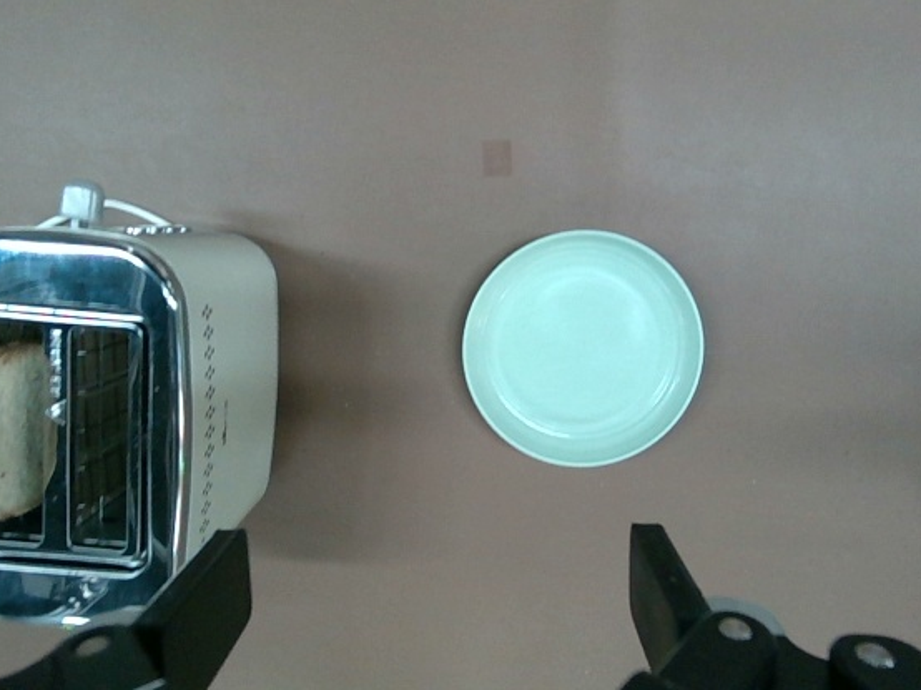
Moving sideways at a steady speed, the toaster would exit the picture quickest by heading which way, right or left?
left

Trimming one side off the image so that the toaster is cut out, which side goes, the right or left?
left

